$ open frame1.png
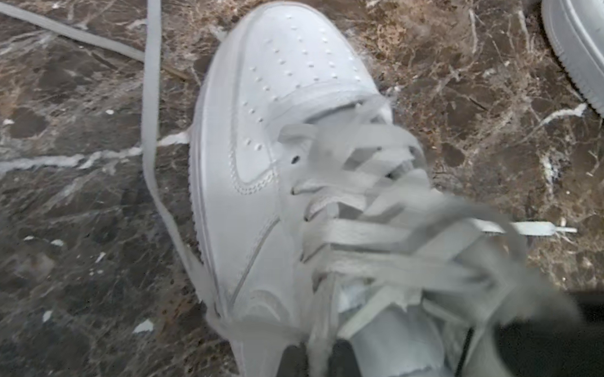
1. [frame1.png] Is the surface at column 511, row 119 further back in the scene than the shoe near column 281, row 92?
Yep
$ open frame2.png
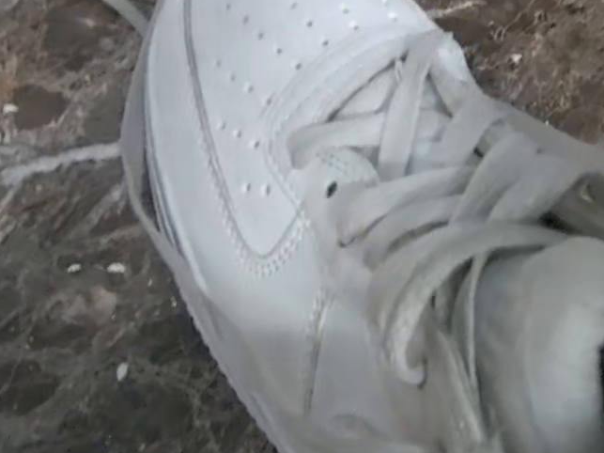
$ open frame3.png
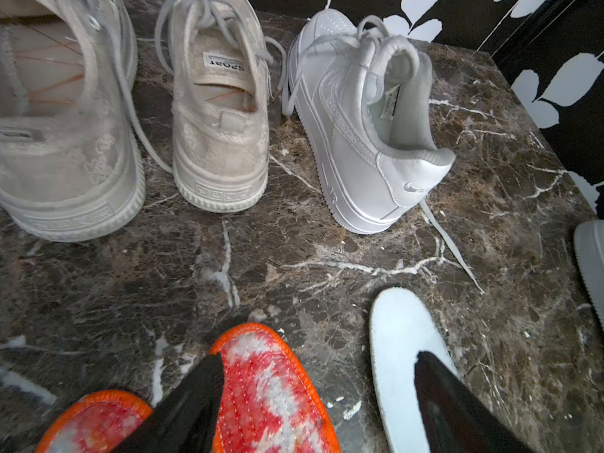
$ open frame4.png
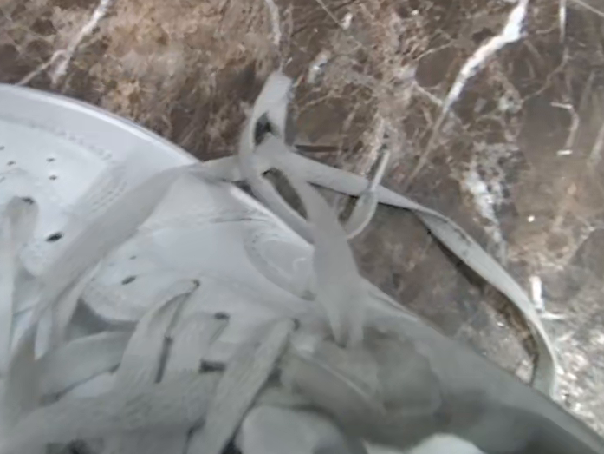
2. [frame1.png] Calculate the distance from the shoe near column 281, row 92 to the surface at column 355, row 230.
That's roughly 0.076 m.
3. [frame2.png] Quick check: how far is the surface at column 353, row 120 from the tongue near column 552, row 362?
My estimate is 0.085 m.
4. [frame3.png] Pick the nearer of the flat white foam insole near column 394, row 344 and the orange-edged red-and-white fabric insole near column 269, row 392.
The orange-edged red-and-white fabric insole, by the look of it.
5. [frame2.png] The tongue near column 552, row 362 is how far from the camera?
Around 0.086 m.
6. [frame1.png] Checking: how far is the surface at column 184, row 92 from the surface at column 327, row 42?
Around 0.089 m, point to point.
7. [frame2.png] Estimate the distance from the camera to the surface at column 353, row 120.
About 0.156 m.
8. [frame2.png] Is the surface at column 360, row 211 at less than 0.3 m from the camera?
Yep
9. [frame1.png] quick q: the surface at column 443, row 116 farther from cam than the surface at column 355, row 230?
Yep
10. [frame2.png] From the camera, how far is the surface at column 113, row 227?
Close to 0.223 m.
